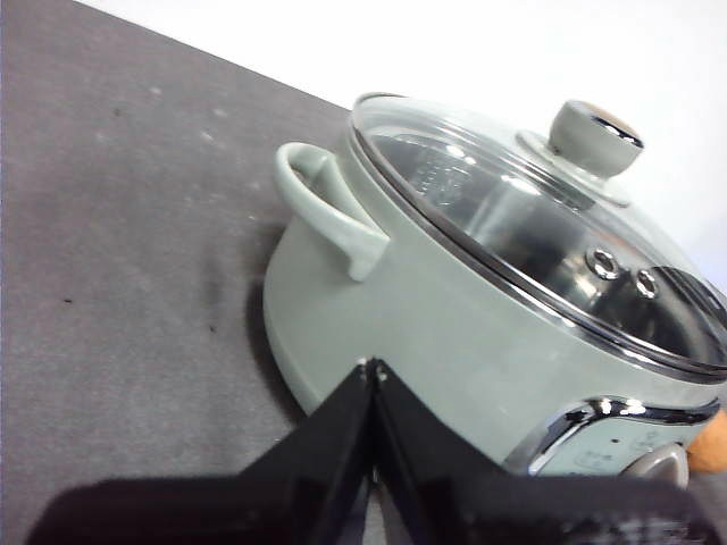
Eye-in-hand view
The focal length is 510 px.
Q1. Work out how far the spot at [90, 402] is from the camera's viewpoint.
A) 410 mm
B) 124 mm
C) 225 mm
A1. C

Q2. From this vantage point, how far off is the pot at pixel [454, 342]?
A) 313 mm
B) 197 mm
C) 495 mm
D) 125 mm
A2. B

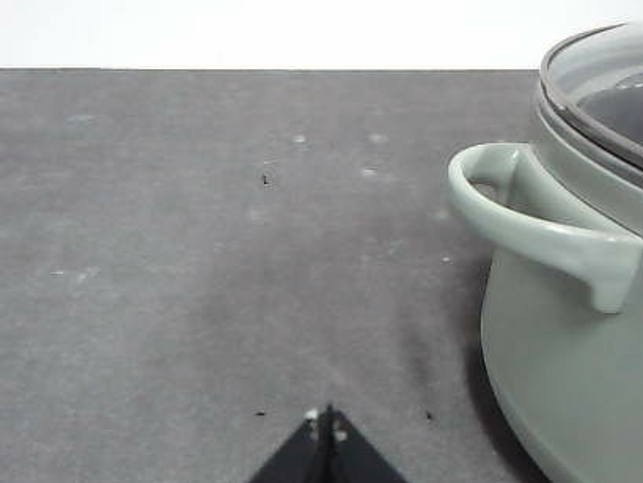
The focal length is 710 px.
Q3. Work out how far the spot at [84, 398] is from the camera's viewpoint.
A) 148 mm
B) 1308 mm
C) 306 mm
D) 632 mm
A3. C

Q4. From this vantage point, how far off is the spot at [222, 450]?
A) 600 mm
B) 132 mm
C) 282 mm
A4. C

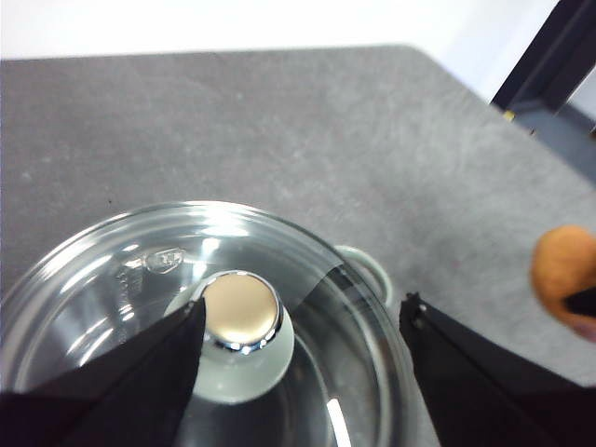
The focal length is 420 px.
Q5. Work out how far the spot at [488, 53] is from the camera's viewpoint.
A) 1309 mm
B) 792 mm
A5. A

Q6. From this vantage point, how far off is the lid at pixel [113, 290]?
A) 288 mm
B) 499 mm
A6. A

